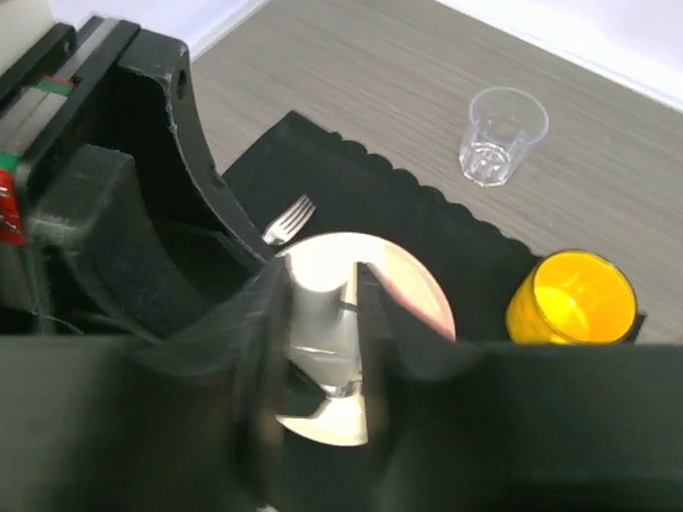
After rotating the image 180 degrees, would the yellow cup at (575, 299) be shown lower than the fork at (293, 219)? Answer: No
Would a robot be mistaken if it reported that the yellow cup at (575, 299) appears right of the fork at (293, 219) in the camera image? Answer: No
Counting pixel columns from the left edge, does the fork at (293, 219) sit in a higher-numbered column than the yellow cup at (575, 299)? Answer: No
